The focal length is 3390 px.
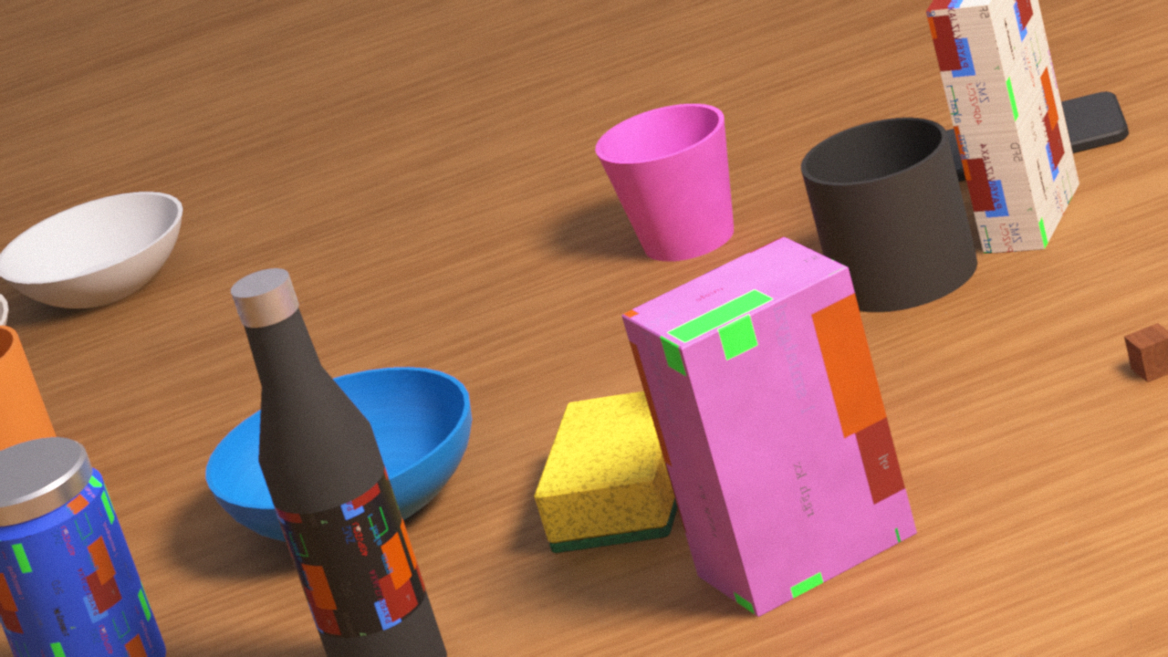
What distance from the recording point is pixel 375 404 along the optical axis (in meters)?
1.998

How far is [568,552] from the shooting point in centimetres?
183.8

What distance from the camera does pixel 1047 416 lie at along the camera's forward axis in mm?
1831

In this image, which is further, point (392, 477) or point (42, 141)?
point (42, 141)

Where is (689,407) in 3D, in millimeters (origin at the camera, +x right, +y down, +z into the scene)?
(52, 39, 1682)

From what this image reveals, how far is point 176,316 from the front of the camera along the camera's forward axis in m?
2.276

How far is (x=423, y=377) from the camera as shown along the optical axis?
1978 mm

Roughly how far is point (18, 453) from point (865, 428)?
455 mm

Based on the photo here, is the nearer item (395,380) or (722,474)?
(722,474)

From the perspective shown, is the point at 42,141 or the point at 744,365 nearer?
the point at 744,365

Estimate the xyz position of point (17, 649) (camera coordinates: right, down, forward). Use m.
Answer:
(-0.302, 0.171, 1.811)

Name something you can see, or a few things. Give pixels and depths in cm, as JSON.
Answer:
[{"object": "bowl", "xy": [94, 250], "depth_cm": 239.1}, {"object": "block", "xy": [1148, 351], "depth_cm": 182.8}]

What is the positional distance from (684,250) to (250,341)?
1.663 feet

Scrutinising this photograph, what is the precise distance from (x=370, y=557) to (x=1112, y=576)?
372mm

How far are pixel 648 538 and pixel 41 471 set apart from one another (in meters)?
0.325

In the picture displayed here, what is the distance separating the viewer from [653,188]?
2108 mm

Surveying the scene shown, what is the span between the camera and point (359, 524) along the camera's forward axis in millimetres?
1708

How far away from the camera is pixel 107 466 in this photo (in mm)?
2093
